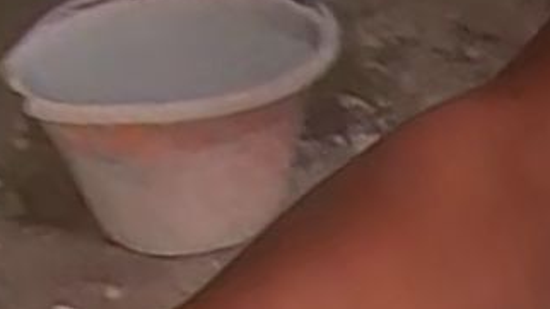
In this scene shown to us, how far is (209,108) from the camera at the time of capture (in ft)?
2.540

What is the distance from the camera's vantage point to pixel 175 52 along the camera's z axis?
0.933 metres

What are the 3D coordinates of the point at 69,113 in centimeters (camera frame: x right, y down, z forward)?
(-15.6, -3.1, 79.7)

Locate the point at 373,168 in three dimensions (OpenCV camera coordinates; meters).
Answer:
(0.030, 0.004, 0.325)

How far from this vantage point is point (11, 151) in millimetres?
1121

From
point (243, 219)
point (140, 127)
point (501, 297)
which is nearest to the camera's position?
point (501, 297)

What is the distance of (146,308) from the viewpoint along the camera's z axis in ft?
2.671

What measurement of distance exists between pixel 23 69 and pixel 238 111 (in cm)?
23.3

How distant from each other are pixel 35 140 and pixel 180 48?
9.39 inches

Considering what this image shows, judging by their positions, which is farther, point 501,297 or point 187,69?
point 187,69

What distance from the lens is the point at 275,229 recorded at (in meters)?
0.318

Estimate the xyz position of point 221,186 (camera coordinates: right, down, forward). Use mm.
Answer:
(-43, 26, 841)

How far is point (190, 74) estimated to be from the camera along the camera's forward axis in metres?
0.968

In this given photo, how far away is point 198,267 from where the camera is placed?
2.885 ft

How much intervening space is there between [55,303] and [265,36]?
318 mm

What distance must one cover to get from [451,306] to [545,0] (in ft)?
3.838

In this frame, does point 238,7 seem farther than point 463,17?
No

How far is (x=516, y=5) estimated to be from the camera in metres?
1.368

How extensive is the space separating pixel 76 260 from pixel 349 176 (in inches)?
24.49

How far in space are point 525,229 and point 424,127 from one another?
47 millimetres

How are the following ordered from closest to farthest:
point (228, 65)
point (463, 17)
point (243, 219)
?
point (243, 219), point (228, 65), point (463, 17)

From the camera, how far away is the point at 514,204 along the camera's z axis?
1.024 feet

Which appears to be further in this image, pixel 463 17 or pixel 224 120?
pixel 463 17
